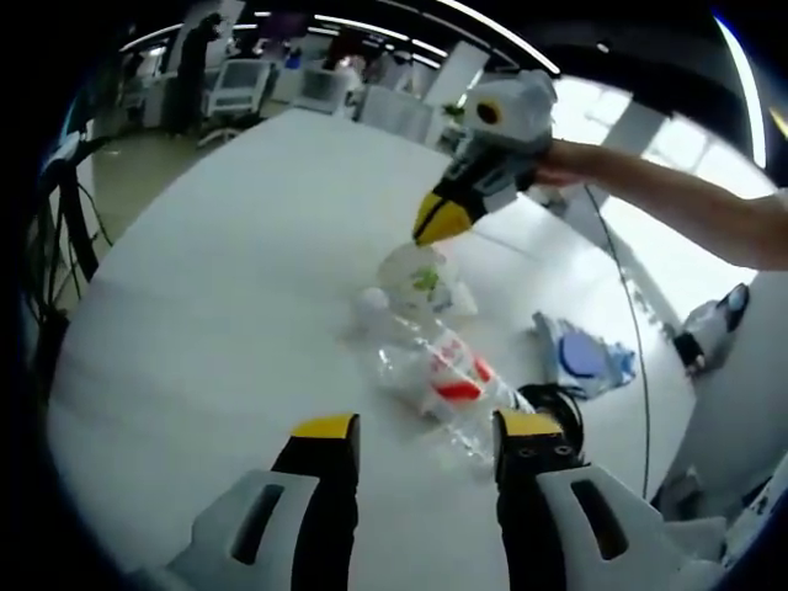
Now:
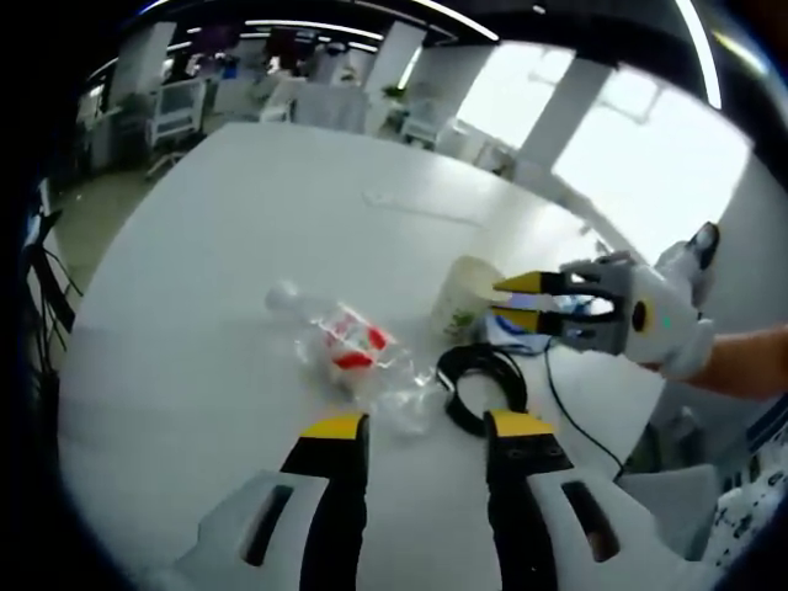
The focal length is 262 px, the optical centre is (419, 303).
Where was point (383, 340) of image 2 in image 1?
[485, 371]
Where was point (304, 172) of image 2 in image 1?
[379, 174]
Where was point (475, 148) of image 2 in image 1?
hidden
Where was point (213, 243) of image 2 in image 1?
[282, 225]
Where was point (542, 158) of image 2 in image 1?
[592, 199]
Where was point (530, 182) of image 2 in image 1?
[578, 223]
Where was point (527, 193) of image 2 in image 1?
[574, 233]
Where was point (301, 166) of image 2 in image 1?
[374, 167]
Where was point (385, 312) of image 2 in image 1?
[466, 337]
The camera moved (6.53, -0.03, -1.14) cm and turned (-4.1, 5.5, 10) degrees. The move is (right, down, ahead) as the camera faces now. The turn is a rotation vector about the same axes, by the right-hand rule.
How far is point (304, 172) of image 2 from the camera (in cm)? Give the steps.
In image 1: (379, 174)
Lens distortion: too large to triangulate
Estimated depth ≈ 45.3 cm
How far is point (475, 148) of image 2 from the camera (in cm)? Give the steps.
In image 1: hidden, so can't triangulate
Estimated depth ≈ 292.2 cm
